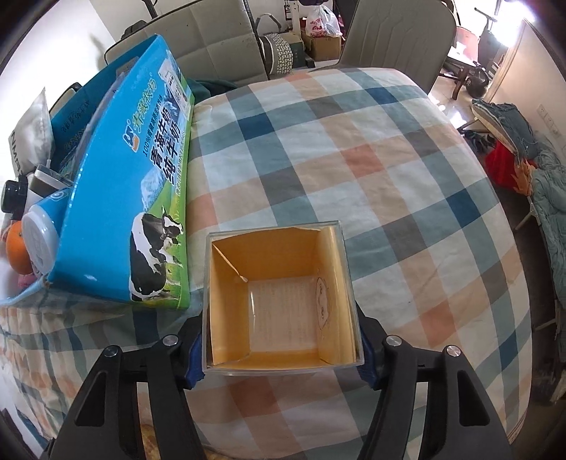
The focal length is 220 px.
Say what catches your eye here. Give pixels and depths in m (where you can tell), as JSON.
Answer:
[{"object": "black-lidded bottle", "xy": [13, 194]}, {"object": "white-capped jar", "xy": [40, 240]}, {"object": "checked cloth", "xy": [371, 170], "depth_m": 0.166}]

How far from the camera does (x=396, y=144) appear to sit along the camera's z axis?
0.169 metres

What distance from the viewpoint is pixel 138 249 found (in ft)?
0.317

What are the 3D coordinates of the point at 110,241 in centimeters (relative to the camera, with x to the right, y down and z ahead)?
(-7.7, 0.1, 7.6)

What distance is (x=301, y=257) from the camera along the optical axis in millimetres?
123

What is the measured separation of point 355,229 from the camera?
15.4 cm

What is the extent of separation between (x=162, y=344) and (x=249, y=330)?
0.234 feet

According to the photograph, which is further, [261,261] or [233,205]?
[233,205]

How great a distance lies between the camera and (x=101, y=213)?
0.234ft

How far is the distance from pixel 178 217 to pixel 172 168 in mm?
41

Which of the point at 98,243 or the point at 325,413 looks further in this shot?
the point at 325,413

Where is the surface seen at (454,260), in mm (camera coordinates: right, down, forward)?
(138, 16, 133)

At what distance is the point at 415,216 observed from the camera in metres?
0.149

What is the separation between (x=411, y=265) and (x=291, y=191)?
109 mm

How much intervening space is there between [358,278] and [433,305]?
0.065 m

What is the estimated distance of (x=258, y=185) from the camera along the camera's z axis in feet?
0.573

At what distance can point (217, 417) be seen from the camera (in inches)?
4.65
